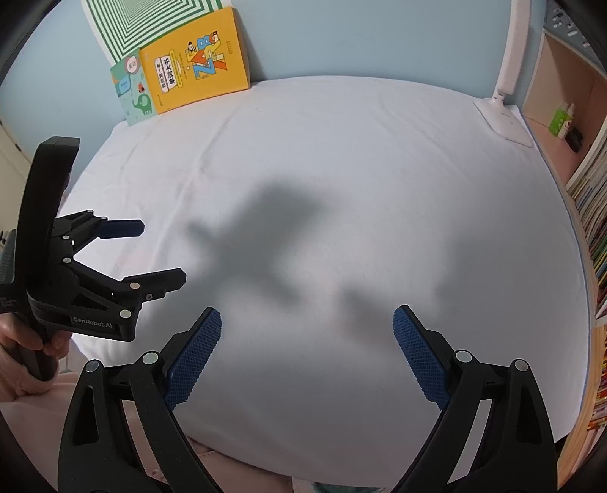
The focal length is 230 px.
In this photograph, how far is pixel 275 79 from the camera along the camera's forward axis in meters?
0.465

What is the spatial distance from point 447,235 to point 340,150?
178 millimetres

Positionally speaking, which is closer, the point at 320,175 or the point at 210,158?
the point at 320,175

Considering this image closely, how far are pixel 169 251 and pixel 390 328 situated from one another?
0.895 feet

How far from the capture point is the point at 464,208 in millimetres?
230

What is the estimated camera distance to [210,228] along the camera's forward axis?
0.269 meters

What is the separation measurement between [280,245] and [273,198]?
0.066 meters

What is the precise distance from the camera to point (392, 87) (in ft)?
1.228

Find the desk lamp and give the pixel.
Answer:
(504, 110)

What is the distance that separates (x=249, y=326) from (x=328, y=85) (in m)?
0.463

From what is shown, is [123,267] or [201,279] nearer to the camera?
[201,279]

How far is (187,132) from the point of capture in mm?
401

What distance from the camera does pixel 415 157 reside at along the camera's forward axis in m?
0.275

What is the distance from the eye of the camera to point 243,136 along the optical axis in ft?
1.144

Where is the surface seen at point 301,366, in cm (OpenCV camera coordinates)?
(-0.5, 10.6, 18.6)

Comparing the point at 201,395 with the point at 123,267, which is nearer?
the point at 201,395

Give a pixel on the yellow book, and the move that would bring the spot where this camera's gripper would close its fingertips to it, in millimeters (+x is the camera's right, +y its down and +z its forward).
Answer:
[196, 76], offset (-280, -469, 291)

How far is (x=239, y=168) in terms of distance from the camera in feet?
1.022

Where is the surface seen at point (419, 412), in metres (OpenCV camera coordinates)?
(0.099, 0.146, 0.148)
